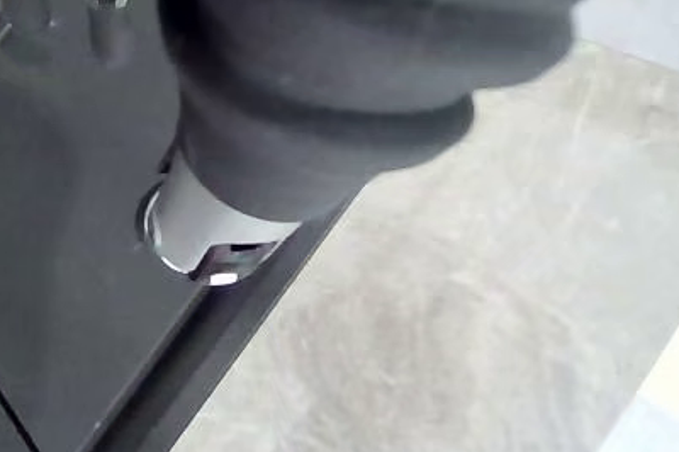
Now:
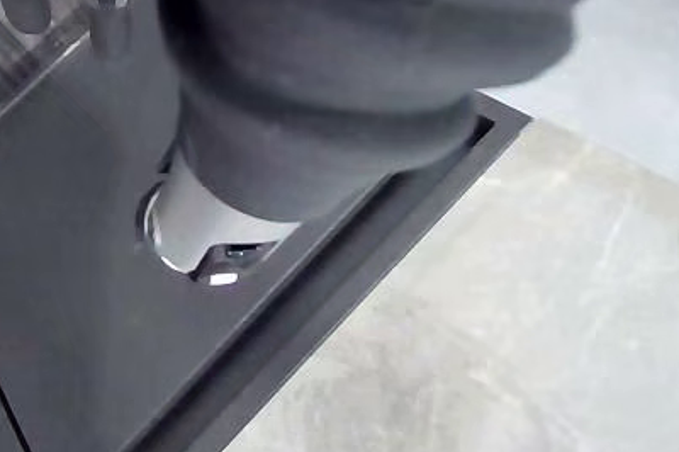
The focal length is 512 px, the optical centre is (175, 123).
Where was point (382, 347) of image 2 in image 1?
[361, 264]
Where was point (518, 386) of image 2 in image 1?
[501, 281]
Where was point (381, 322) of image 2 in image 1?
[358, 239]
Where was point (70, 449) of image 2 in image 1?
[60, 414]
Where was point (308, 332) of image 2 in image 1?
[287, 261]
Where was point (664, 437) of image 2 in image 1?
[654, 311]
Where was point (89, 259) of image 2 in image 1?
[59, 224]
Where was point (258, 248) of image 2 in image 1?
on the gripper
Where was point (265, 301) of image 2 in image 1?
hidden
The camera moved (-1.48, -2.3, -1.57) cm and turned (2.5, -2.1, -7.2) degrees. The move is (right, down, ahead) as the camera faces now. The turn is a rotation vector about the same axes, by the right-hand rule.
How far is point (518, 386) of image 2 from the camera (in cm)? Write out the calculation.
Same point in image 1: (501, 281)
Lens distortion: small
Corrected for the turn = (501, 281) rotated by (-2.5, 2.1, 7.2) degrees = (509, 353)
Parallax in y = 353 - 386 = -33 px
Pixels from centre = 353 - 123 = 230 px
Depth = (focal length * move down - pixels from centre * move ahead) / parallax = (512 * (-2.3) - 230 * (-1.57)) / (-33) = (-1177.6 - (-361.1)) / (-33) = -816.5 / (-33) = 24.7 cm
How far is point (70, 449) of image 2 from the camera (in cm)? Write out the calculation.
Same point in image 1: (60, 414)
Lens distortion: small
Corrected for the turn = (60, 414) rotated by (-2.5, 2.1, 7.2) degrees = (39, 425)
Parallax in x = 39 - 70 = -31 px
Pixels from centre = 39 - 175 = -136 px
Depth = (focal length * move right - pixels from centre * move ahead) / parallax = (512 * (-1.48) - (-136) * (-1.57)) / (-31) = (-757.76 - 213.52) / (-31) = -971.28 / (-31) = 31.3 cm
